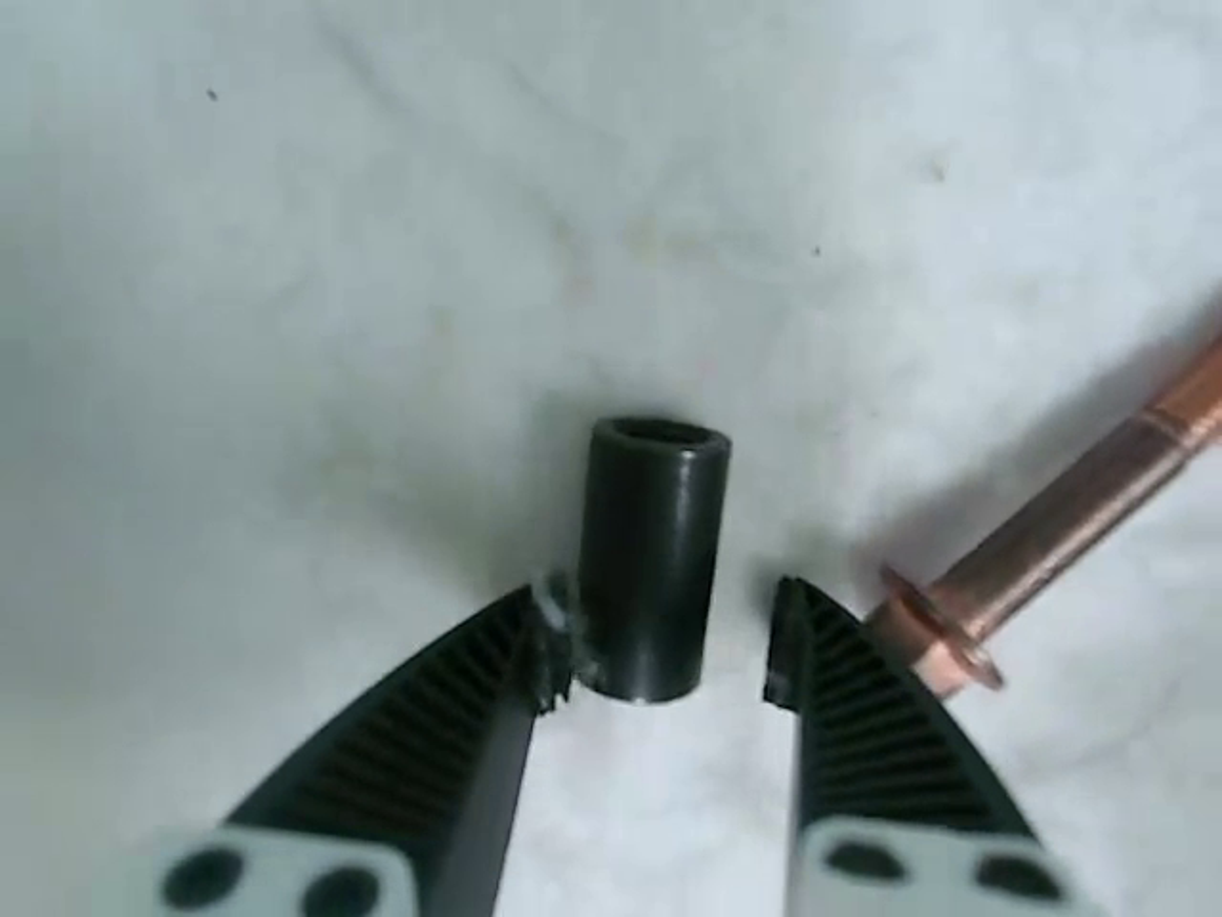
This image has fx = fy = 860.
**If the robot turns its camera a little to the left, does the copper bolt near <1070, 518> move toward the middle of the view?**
no

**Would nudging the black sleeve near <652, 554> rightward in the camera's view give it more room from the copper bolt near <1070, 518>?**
no

